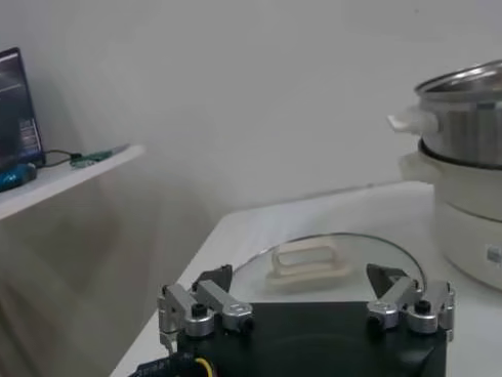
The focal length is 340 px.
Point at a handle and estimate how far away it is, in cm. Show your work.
Pixel: (415, 121)
Endpoints: (387, 120), (436, 120)
Span in pixels = 436 - 387 = 49 px
Actual span ≈ 5.9 cm
Distance = focal length · actual span / span in pixels = 340 · 5.9 / 49 = 40.9 cm
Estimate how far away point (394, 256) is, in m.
0.477
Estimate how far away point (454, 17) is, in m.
0.611
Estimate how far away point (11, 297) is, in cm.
103.4
